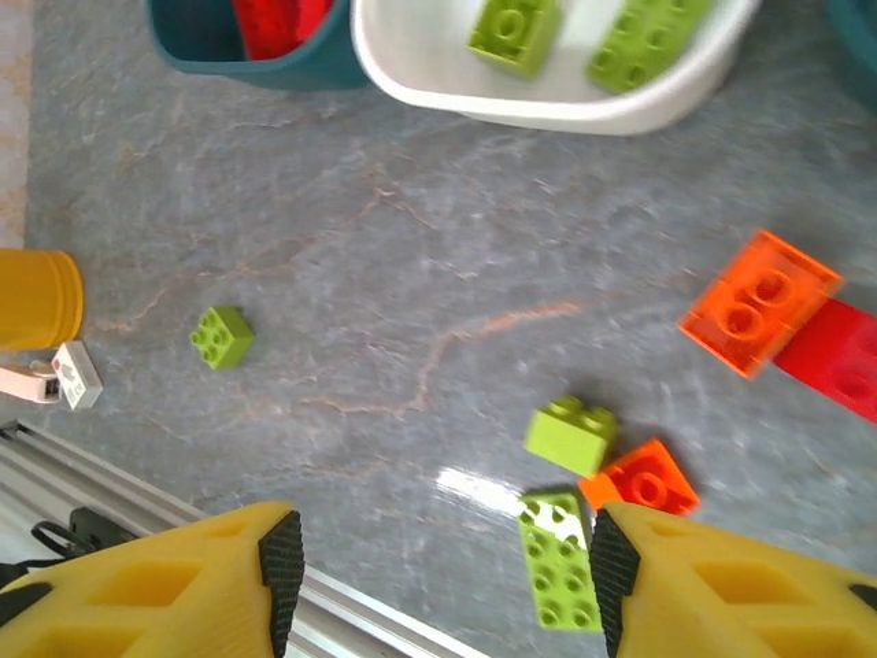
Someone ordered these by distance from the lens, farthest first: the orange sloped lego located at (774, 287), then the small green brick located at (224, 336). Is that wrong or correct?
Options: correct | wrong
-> wrong
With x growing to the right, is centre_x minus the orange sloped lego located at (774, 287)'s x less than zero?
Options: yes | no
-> yes
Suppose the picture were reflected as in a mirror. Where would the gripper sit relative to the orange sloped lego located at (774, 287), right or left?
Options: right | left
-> right
